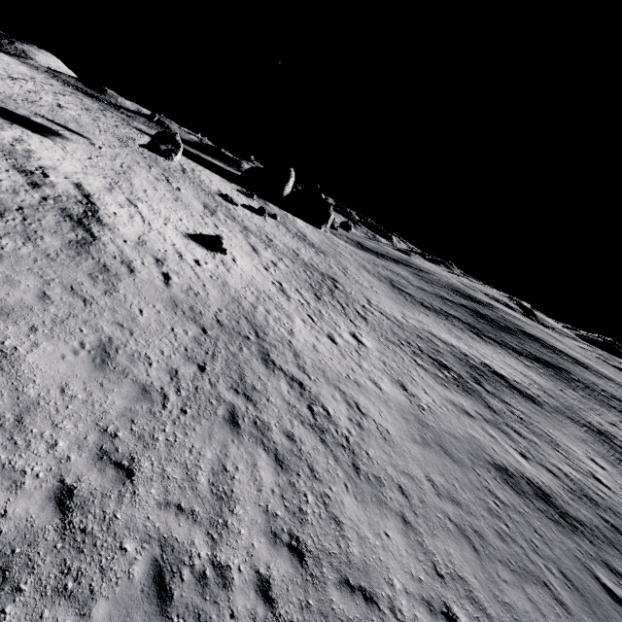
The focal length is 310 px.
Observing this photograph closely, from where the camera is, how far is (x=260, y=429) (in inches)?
374

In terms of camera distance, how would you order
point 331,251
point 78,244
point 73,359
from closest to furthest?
point 73,359, point 78,244, point 331,251

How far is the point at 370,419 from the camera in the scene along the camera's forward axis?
520 inches

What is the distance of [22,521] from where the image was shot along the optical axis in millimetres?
5066

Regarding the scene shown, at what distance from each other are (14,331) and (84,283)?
3.17m

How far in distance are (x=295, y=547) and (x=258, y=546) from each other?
93 centimetres

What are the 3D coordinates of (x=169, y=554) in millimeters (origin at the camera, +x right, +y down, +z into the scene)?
(-2600, 4477, 5719)

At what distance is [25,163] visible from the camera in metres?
14.5

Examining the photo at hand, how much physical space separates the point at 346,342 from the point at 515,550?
38.9 feet

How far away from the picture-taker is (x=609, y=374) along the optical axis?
2287 inches

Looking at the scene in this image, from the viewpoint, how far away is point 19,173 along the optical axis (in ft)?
44.1

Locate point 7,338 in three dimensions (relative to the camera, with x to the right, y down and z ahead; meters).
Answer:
(-7.16, 0.65, 7.33)

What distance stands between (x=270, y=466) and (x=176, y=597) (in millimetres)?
3503

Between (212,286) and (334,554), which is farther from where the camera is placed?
(212,286)

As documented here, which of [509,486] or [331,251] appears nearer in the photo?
[509,486]

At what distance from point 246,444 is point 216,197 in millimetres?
30379

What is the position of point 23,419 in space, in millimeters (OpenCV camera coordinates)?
(-5735, 2164, 6211)

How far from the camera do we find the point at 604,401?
38.3 meters

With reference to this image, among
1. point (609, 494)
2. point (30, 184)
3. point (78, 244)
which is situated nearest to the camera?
point (78, 244)

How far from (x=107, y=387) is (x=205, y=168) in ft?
140

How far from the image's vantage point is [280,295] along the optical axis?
2028 centimetres

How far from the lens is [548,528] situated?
1247cm

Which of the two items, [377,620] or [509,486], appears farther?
[509,486]
